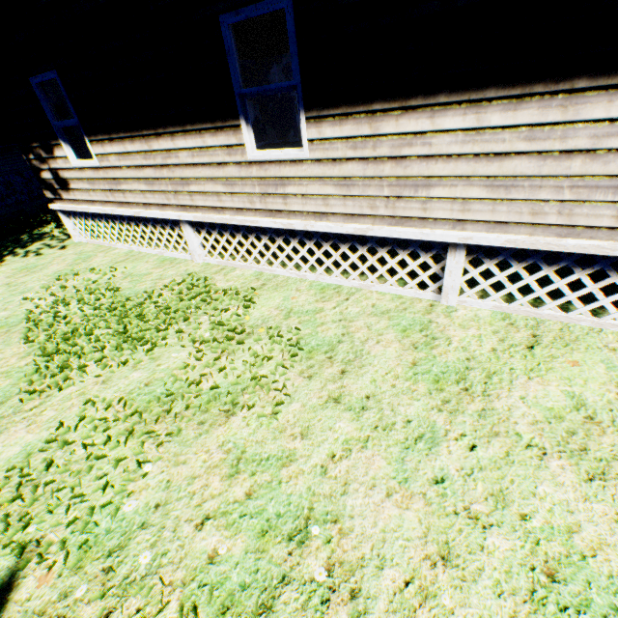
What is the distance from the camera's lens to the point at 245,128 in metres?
4.39

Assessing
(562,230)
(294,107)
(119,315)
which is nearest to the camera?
(562,230)

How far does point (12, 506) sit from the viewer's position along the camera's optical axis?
2709 mm

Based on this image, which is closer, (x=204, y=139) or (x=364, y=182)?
(x=364, y=182)

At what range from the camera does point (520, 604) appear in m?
1.85

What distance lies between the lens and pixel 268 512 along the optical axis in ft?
7.97

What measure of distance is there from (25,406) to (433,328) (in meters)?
5.09

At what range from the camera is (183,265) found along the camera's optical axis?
21.7 feet

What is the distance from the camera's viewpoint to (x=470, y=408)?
9.75 feet

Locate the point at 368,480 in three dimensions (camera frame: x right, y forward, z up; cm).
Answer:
(49, 254, -141)

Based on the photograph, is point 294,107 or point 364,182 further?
point 294,107

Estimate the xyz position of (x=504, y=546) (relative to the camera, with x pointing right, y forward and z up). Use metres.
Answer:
(1.32, 2.09, -1.60)

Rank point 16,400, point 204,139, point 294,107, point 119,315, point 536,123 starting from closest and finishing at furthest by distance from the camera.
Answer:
1. point 536,123
2. point 16,400
3. point 204,139
4. point 119,315
5. point 294,107

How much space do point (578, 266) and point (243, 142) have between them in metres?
4.55

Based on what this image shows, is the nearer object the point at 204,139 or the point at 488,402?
the point at 488,402

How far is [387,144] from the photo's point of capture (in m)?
3.62

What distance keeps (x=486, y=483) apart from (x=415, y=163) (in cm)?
327

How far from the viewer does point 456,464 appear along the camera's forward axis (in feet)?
8.39

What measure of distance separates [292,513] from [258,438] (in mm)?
753

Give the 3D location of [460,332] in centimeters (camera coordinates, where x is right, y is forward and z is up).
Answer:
(189, 387, -30)

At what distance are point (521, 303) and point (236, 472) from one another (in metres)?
3.90

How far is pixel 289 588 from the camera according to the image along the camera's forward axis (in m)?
2.04

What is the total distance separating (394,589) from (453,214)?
141 inches
